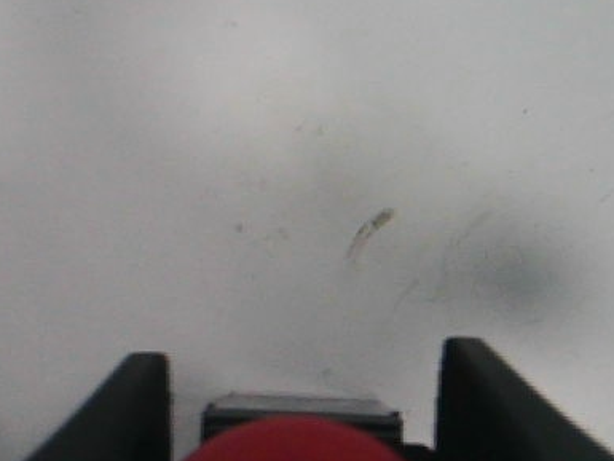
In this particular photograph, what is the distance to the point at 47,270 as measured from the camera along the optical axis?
0.566 ft

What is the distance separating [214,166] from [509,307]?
7.2 cm

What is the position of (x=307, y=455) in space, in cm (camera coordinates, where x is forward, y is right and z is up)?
(9.0, 0.0, -2.5)

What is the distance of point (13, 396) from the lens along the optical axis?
0.556 ft

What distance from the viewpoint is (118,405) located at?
0.10 m

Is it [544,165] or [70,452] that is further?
[544,165]

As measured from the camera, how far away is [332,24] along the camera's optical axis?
17.8cm

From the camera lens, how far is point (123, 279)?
0.17m

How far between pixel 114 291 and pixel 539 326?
0.09 metres

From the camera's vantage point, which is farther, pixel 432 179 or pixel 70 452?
pixel 432 179

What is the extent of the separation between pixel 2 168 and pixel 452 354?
11.3 centimetres

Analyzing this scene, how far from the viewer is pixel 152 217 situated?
0.17 meters

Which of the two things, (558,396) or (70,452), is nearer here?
(70,452)

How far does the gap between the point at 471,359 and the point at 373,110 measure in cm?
8.3

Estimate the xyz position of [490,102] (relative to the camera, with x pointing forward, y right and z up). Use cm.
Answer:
(17.5, 4.1, 2.9)

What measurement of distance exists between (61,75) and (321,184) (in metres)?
0.06

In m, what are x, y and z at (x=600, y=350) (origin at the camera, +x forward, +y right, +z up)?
(0.168, 0.062, -0.025)

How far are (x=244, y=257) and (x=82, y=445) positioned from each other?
0.09m

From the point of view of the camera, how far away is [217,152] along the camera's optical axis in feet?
0.57

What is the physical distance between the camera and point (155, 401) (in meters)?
0.10

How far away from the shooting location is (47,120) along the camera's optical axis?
17.6cm
